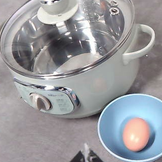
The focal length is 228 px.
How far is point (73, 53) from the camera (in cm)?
51.9
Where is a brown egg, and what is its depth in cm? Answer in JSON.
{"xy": [136, 133], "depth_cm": 36.8}
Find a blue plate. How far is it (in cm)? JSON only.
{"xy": [110, 122], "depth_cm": 39.5}
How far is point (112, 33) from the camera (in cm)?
44.5
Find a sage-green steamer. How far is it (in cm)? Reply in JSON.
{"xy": [72, 61], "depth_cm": 51.8}
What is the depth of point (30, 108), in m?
0.492
